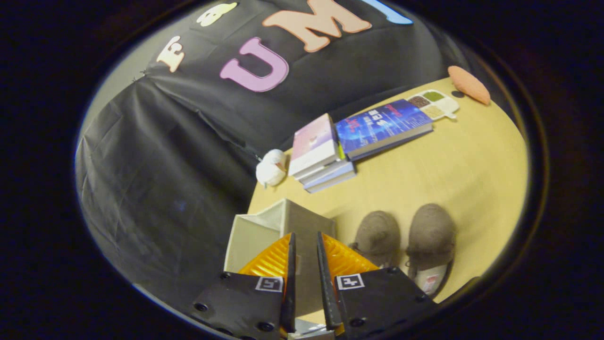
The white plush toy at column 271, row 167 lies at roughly 62.0 centimeters from the camera.
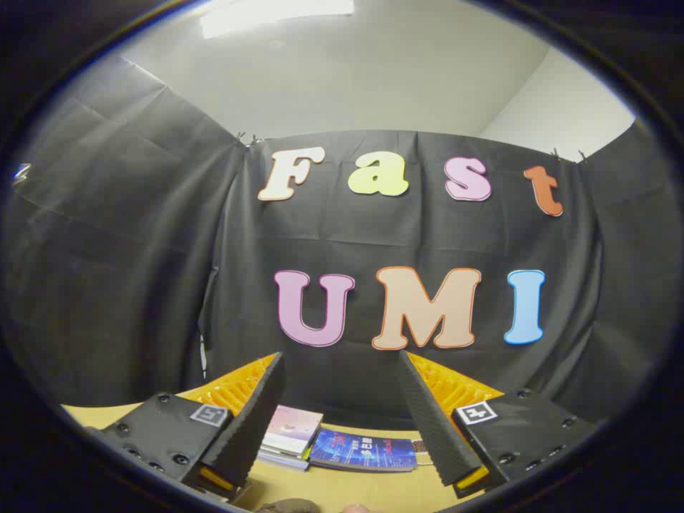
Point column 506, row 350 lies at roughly 61.4 centimeters from the camera.
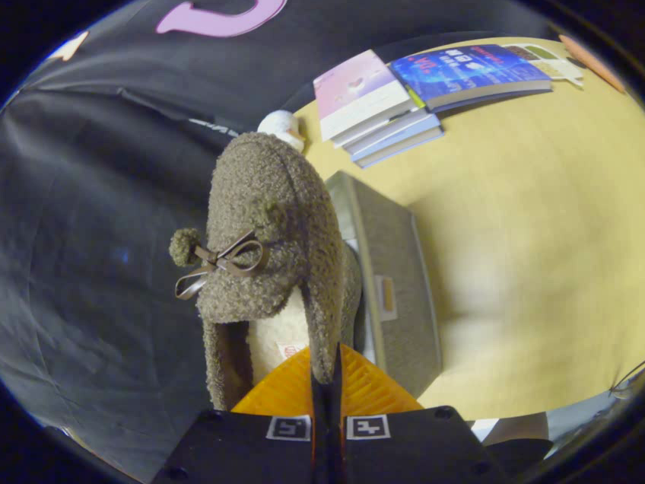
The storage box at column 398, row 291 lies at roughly 23.0 centimeters from the camera.
